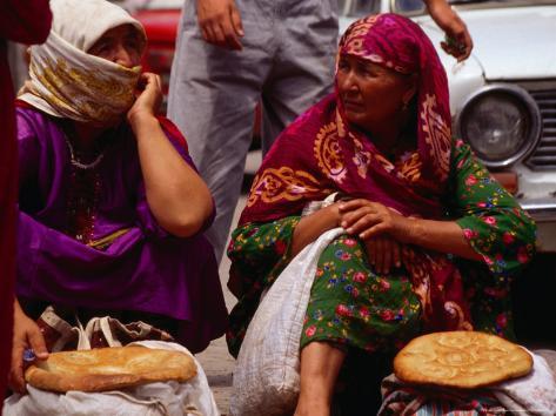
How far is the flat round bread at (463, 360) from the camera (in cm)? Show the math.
Endpoints: (393, 360), (533, 360)
Real size ≈ 36.2 cm
Apparent size = 533 - 393 = 140 px
Focal length ≈ 2140 px
Depth = focal length · real size / apparent size = 2140 · 36.2 / 140 = 553.3 cm
